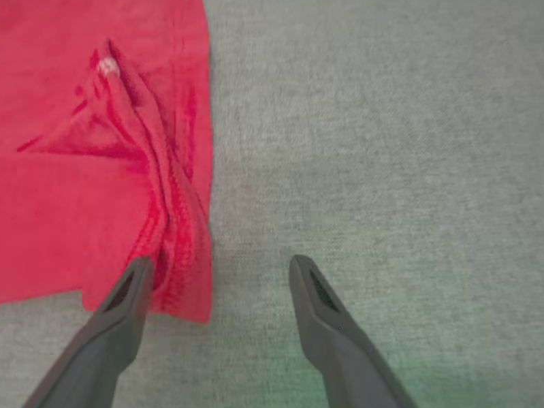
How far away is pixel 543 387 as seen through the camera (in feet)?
0.367

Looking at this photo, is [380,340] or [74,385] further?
[380,340]

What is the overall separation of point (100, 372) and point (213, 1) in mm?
195

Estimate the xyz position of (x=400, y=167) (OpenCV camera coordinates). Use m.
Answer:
(0.049, -0.014, 0.141)

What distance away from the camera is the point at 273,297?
120 mm

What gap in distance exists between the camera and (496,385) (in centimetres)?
11.2

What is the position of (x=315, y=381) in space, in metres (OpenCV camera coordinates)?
(0.014, 0.057, 0.111)

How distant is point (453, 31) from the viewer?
0.568 ft

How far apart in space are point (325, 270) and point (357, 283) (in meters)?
0.011

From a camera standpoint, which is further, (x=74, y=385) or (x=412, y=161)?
(x=412, y=161)

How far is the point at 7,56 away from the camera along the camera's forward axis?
161 millimetres

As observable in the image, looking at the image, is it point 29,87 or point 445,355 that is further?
point 29,87

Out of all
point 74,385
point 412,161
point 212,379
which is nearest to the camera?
point 74,385

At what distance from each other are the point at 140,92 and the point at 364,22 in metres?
0.117

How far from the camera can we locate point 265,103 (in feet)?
0.506

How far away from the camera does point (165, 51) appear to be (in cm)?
15.8

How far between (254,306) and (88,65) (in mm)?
135

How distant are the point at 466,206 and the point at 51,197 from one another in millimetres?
159

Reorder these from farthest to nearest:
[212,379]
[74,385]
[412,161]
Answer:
[412,161] > [212,379] > [74,385]

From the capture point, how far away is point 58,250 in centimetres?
11.9

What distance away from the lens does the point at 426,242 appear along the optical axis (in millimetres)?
129

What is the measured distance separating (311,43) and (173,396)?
0.164m

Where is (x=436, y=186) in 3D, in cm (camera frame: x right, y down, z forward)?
(6.1, -0.6, 13.8)
